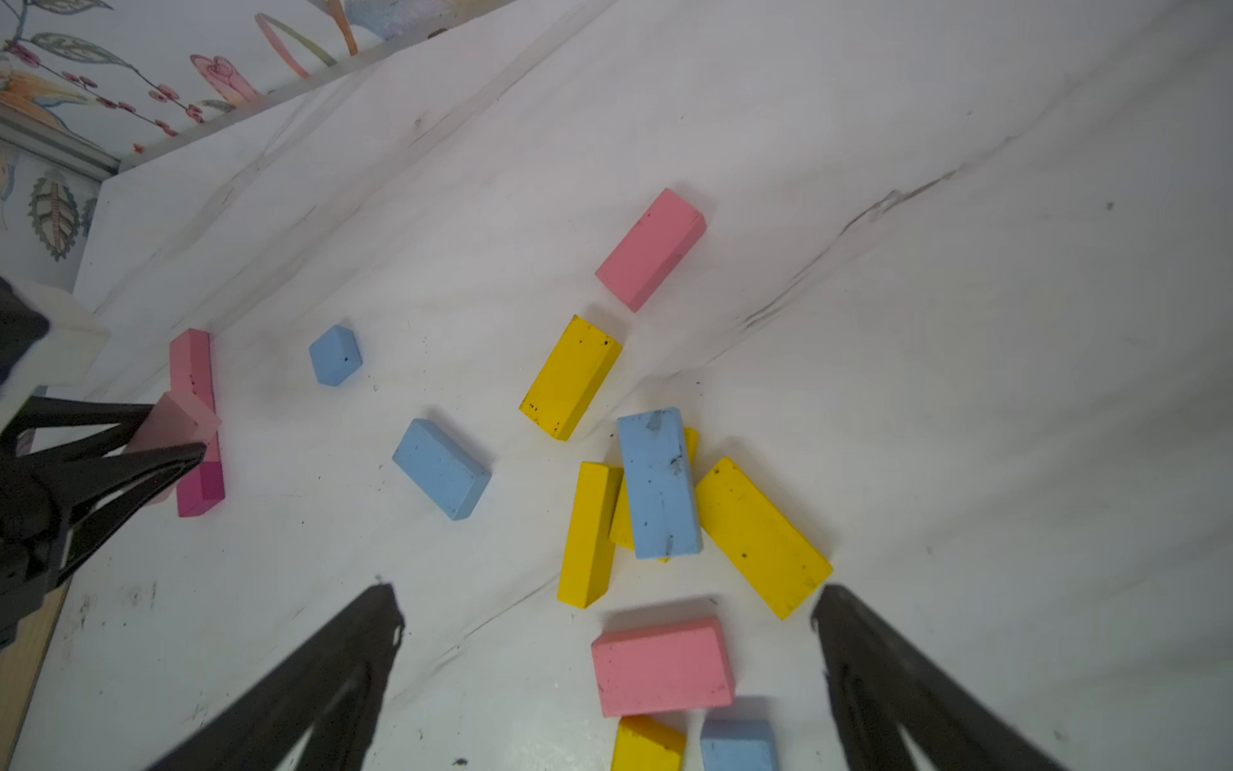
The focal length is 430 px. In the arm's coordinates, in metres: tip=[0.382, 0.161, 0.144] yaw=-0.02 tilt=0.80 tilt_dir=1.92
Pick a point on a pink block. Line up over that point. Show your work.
Pink block: at (659, 667)
Going straight down, the gripper lands at: (685, 558)
Gap right in the image ~ -0.017 m
Gap up in the image ~ -0.045 m
Image right, in the arm's axes = (cos(yaw), sin(yaw)) = (cos(-0.02), sin(-0.02)) = (1.000, -0.020)
Image up, in the arm's axes = (-sin(yaw), cos(yaw)) = (0.020, 1.000)
Move = gap right * image right + gap up * image up = -0.017 * (1.000, -0.020) + (-0.045) * (0.020, 1.000) = (-0.018, -0.045) m
New position = tip + move = (0.382, 0.161) + (-0.018, -0.045) = (0.364, 0.116) m
Distance to move = sqrt((-0.018)**2 + (-0.045)**2) = 0.048 m
Already lined up (within 0.02 m)? 0.048 >= 0.02, so no
